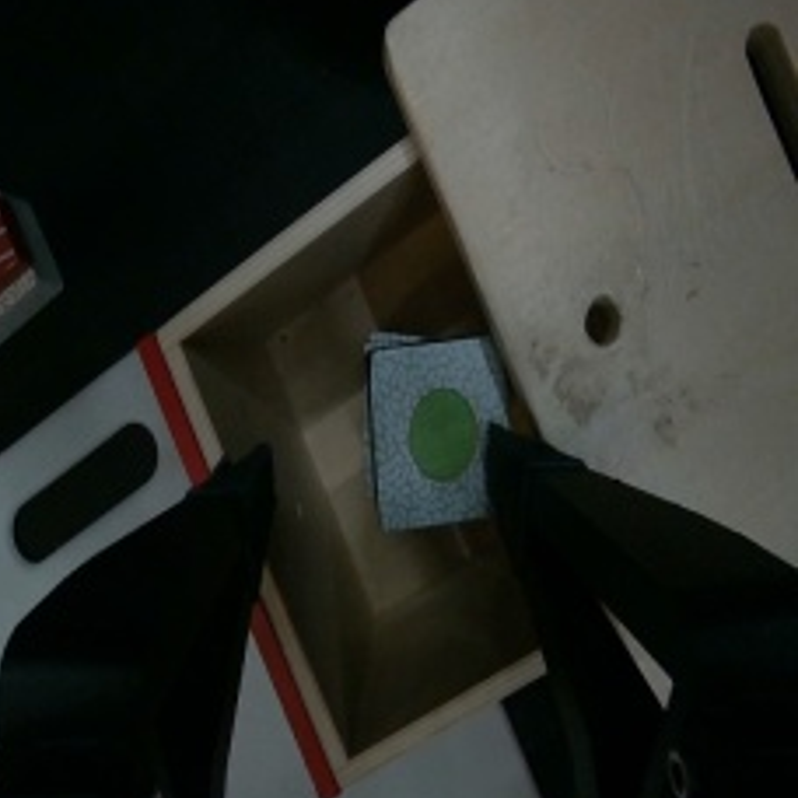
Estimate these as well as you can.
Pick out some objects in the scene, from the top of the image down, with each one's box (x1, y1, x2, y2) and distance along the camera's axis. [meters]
1. wooden box: [158, 144, 542, 784], 0.215 m
2. patterned card: [368, 340, 508, 532], 0.148 m

